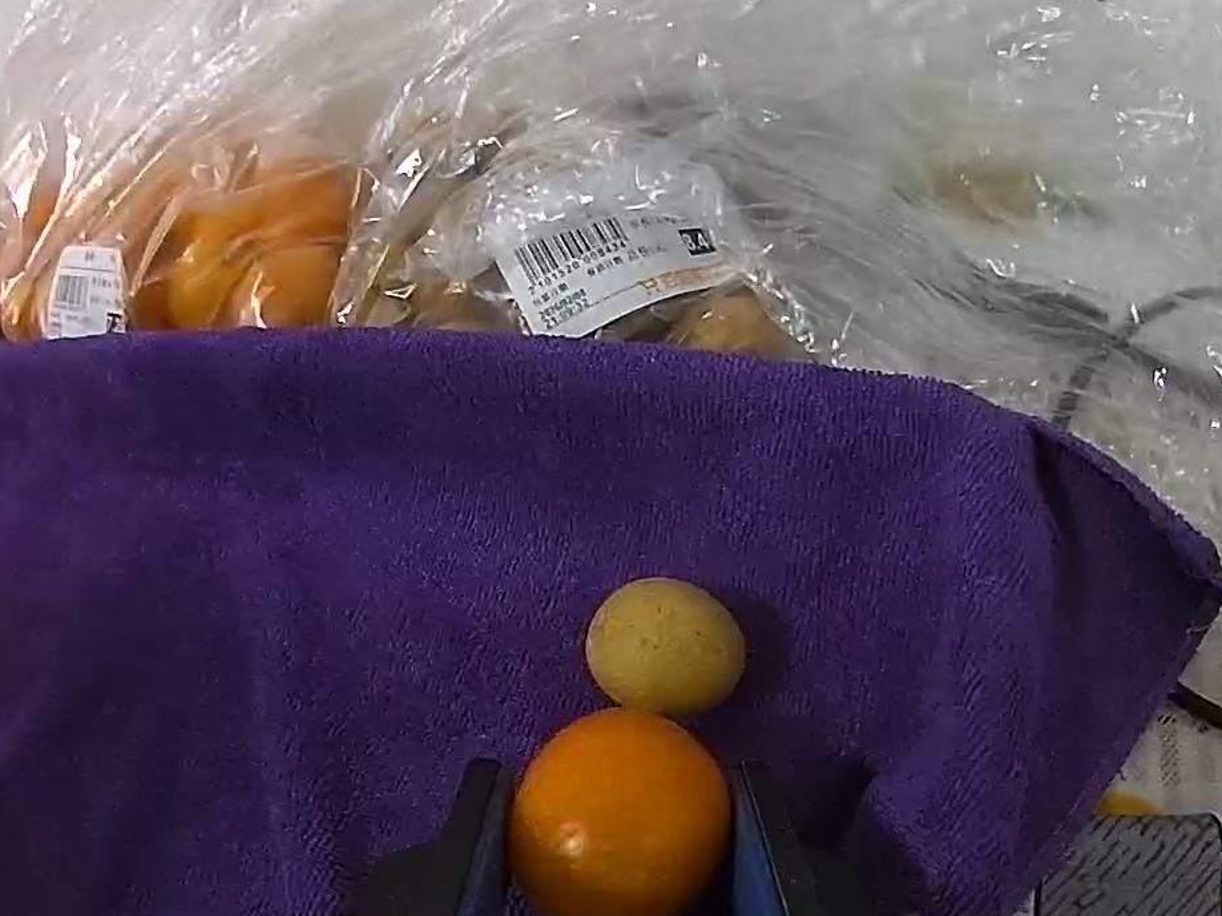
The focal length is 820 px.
Question: Which sits in front relative to the camera, the orange at pixel column 620, row 808 or the cloth at pixel column 237, row 586?
Answer: The orange

Question: What's the orange at pixel column 620, row 808's width?
Answer: About 32 mm

